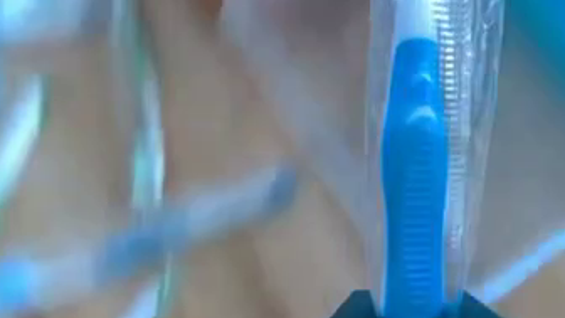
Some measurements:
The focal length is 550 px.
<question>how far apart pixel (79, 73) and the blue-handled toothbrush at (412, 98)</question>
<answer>~11.9 in</answer>
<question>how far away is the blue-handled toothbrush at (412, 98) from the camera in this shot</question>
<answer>~3.5 in</answer>
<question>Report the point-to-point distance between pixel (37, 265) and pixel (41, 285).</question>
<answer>~0.5 in</answer>
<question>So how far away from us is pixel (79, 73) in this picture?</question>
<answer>~13.9 in</answer>
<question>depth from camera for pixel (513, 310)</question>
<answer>~10.0 in</answer>
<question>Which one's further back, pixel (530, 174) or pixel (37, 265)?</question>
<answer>Pixel (37, 265)</answer>
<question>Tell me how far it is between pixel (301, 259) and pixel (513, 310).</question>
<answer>~4.4 in</answer>
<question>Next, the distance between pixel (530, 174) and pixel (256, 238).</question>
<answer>~5.9 in</answer>
